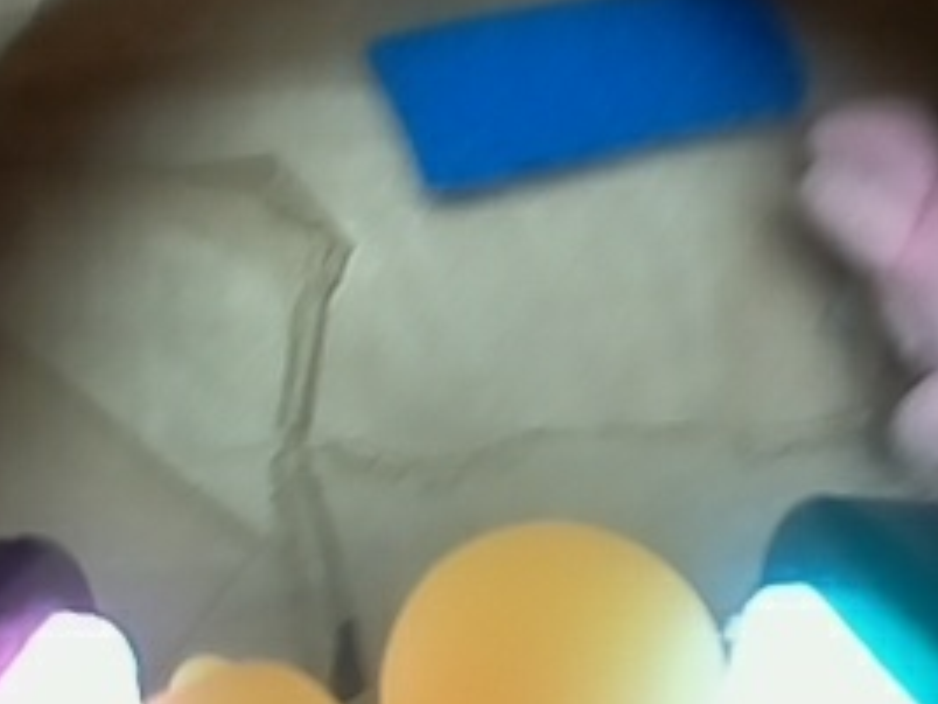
**How broad is the blue foam block?**
30 millimeters.

**Next: overall length of the blue foam block.**
69 millimeters.

